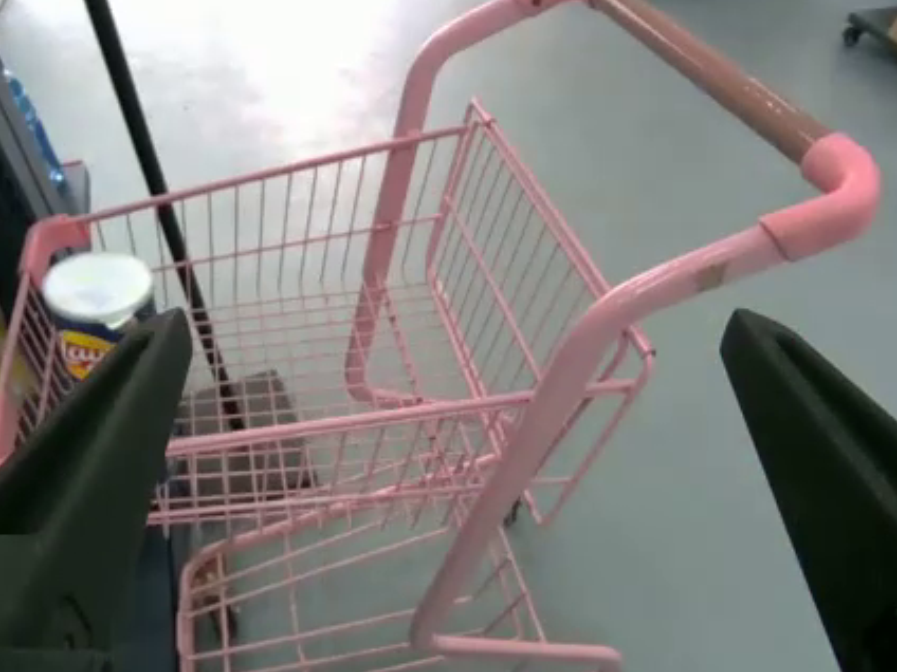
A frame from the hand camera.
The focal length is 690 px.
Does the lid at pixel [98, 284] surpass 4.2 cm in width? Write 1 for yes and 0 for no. 1
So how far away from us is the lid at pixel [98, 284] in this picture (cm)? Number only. 45.3
